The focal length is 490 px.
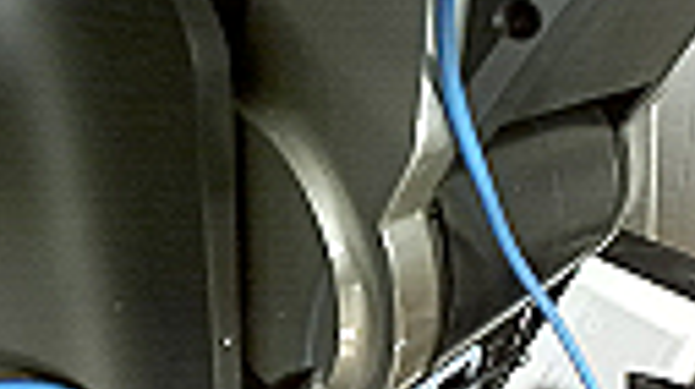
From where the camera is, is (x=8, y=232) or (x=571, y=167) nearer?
(x=8, y=232)

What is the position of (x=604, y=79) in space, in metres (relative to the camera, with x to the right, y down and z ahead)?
(0.079, -0.035, 0.146)

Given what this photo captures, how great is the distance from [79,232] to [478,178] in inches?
4.87

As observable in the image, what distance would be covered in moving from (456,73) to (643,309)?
79.7 centimetres

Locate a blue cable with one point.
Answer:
(495, 205)

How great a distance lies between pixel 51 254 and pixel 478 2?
0.143m

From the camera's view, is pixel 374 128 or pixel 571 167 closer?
pixel 374 128

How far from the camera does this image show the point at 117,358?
173mm

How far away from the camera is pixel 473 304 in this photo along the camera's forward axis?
0.476ft

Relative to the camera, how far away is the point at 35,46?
0.140 m

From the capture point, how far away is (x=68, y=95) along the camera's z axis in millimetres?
146

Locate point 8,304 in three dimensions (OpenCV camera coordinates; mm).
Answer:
(-101, 33, 152)

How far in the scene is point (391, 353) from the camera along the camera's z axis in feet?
0.429

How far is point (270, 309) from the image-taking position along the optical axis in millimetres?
160

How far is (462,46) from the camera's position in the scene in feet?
0.352

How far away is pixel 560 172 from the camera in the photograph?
0.170m

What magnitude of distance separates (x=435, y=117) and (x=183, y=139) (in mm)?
71
